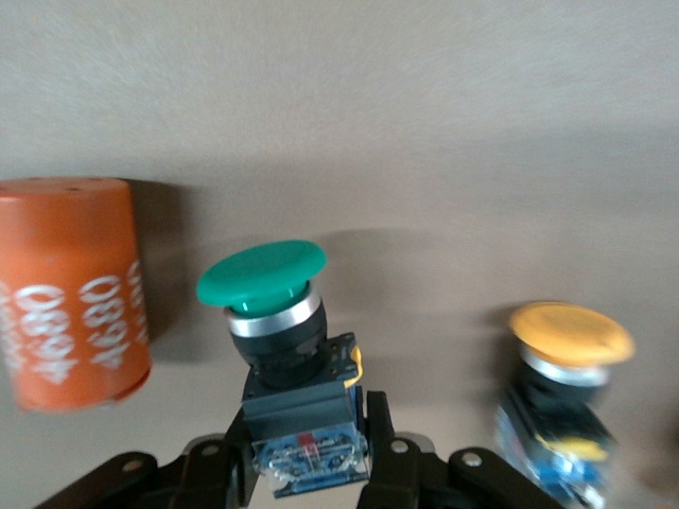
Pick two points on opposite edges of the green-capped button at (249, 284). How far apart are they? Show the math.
Real size ≈ 4.0 cm
Edges: (201, 301), (326, 259)
Size in pixels = √((326 − 201)² + (301 − 259)²) = 132 px
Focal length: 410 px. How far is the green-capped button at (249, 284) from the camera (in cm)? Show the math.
Depth = focal length × real size ÷ size in pixels = 410 × 4.0 ÷ 132 = 12.4 cm
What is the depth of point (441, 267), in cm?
16.7
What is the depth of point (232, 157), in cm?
15.5
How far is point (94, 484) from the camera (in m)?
0.100
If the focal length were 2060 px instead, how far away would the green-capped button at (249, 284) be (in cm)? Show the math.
Depth = focal length × real size ÷ size in pixels = 2060 × 4.0 ÷ 132 = 62.4 cm
